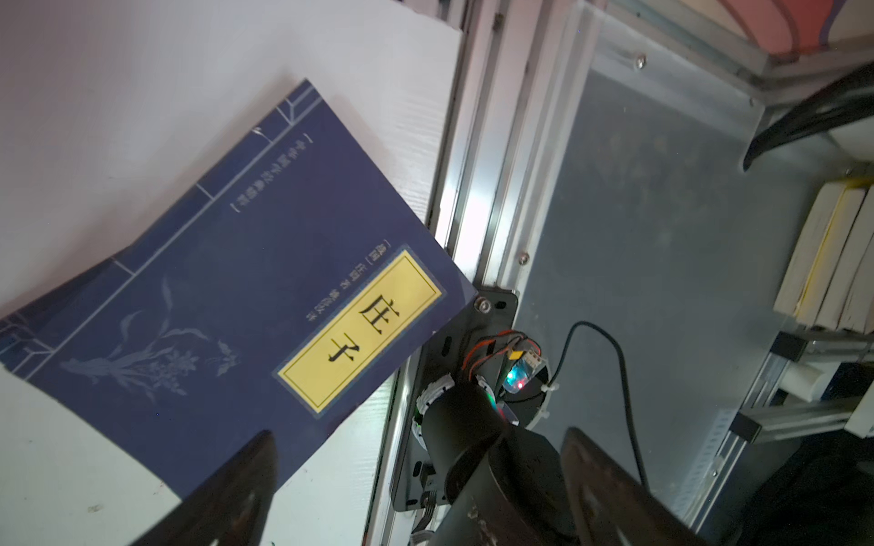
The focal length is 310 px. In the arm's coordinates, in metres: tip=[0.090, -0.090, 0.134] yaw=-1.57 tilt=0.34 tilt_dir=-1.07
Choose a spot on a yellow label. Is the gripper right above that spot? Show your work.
Yellow label: pixel (402, 292)
Where the gripper would land: (378, 319)
Offset right in the picture ≈ 0.014 m
Offset up in the picture ≈ 0.014 m
Picture right, in the arm's axes = (cos(yaw), sin(yaw)) = (cos(-1.57), sin(-1.57)) = (0.001, -1.000)
Picture up, in the arm's axes = (-sin(yaw), cos(yaw)) = (1.000, 0.001)
Move = offset right · picture right + offset up · picture up = 0.014 · (0.001, -1.000) + 0.014 · (1.000, 0.001) = (0.014, -0.014) m
Goal = tip + move = (0.090, -0.090) + (0.014, -0.014) = (0.104, -0.104) m
Length of the move = √(0.014² + (-0.014)²) = 0.01980 m
Lined up (within 0.02 m)? 0.01980 < 0.02, so yes
